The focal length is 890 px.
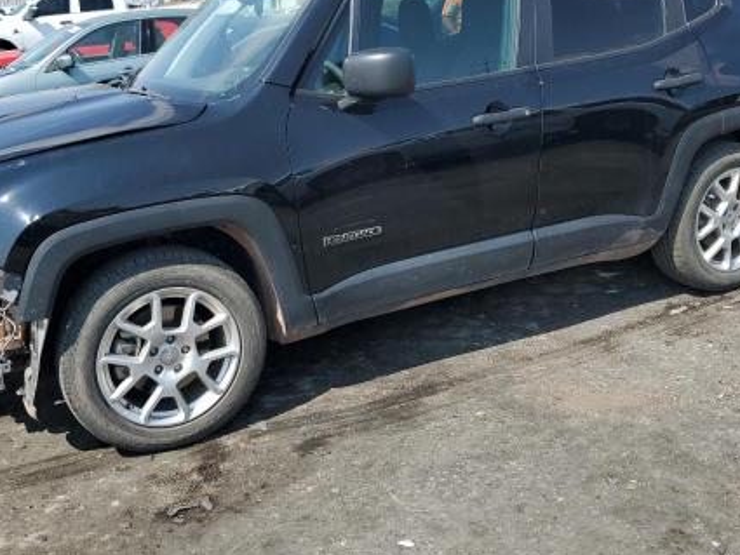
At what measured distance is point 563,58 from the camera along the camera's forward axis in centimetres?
420

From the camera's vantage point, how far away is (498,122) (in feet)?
13.0

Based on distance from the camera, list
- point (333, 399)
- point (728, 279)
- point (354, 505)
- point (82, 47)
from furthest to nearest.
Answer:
1. point (82, 47)
2. point (728, 279)
3. point (333, 399)
4. point (354, 505)

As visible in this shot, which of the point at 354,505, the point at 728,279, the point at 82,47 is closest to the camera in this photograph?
the point at 354,505

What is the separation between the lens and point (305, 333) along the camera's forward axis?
3776 millimetres

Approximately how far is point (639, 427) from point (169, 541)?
6.18 ft

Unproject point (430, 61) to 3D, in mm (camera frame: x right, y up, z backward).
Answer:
(268, 951, -3894)

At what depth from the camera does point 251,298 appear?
3592 millimetres

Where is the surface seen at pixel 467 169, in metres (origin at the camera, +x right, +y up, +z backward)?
(0.43, 0.48, -3.93)

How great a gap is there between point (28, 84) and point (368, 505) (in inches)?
287

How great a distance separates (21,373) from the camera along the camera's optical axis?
3673 mm

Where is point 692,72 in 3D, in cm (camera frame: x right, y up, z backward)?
(162, 104, -452)

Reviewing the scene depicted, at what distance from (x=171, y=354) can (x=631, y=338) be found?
2318 millimetres

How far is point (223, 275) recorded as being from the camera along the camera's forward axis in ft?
11.5

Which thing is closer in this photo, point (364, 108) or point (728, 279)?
point (364, 108)

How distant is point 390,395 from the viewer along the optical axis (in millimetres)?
4004

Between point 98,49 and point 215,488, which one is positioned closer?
point 215,488

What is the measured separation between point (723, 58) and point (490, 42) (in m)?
1.40

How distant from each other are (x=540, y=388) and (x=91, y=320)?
1.96 metres

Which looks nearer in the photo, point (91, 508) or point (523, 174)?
point (91, 508)

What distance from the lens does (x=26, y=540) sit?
3.07 meters

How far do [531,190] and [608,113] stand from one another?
562 mm

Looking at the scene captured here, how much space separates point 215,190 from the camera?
3.41 m
